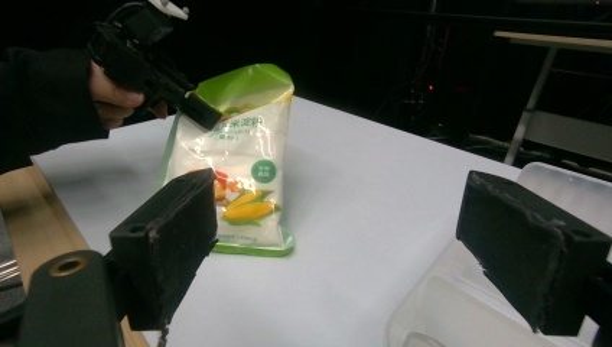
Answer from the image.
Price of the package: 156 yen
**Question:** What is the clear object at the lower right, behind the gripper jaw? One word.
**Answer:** Container

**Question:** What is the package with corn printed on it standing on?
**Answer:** A white tabletop

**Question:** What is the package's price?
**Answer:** The package's price is 156 yen.

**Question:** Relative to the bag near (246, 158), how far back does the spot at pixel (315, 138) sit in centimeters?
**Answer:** 22.5 cm.

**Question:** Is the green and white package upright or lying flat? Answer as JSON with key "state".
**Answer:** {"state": "upright"}

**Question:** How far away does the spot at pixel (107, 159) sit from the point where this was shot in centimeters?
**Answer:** 45.5 cm.

